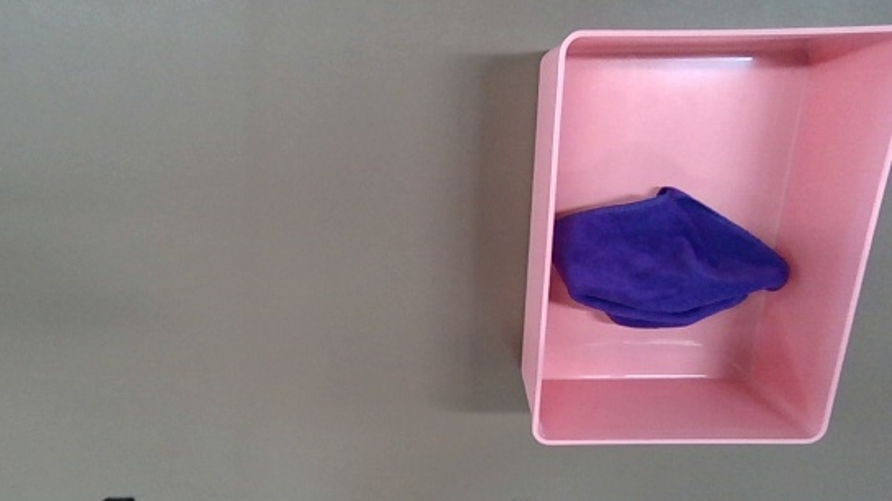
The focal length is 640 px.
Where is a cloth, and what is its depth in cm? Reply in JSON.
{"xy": [663, 282], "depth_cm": 54.2}
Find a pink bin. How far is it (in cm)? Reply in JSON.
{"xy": [549, 218], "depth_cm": 47.6}
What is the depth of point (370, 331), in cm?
60.8
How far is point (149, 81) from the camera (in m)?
0.540
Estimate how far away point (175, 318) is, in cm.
60.9
